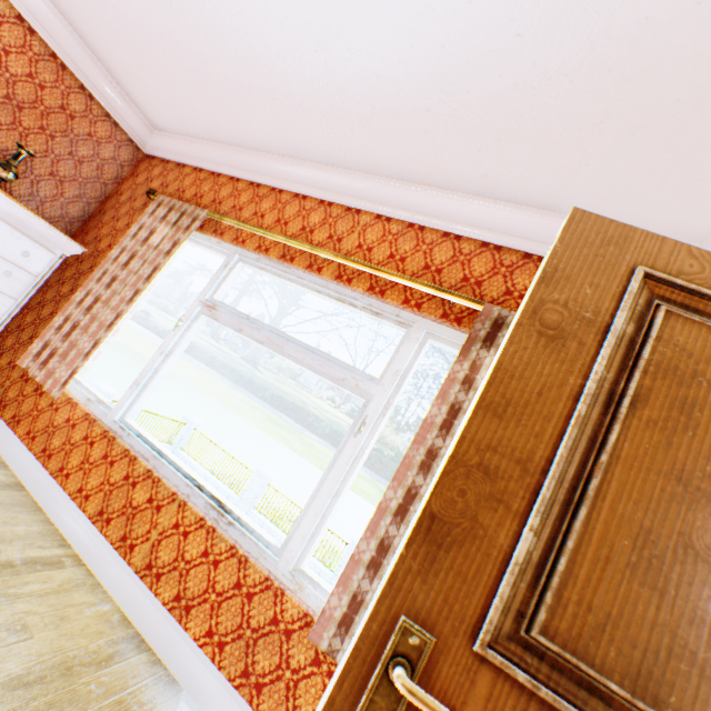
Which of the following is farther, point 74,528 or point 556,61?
point 74,528

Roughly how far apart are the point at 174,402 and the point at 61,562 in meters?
38.3

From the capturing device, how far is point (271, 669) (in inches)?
66.9

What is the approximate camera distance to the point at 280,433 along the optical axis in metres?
72.3

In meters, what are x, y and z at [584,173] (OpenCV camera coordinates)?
(1.19, -0.94, 1.84)

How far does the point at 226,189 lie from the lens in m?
3.29

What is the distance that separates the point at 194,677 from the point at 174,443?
1959 cm

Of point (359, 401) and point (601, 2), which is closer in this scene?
point (601, 2)

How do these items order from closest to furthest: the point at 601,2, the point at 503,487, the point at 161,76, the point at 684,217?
the point at 503,487, the point at 601,2, the point at 684,217, the point at 161,76

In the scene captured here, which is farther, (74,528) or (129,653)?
(74,528)

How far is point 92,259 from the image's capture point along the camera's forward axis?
3.43 metres

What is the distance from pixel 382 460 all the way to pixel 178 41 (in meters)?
72.9

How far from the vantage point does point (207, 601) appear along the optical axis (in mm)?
1901

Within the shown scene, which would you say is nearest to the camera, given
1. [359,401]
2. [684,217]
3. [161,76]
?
[684,217]

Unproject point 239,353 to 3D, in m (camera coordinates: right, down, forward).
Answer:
(-23.37, -0.34, 71.56)

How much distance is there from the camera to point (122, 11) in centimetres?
257

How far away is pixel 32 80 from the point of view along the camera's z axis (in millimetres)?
3043

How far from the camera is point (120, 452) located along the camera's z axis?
2.44m

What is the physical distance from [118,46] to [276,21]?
75.0 inches

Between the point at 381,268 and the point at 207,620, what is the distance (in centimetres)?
222

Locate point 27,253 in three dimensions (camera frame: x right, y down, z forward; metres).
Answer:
(-2.63, -0.81, 2.84)

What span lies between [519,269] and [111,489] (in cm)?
297

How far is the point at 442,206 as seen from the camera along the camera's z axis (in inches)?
95.5
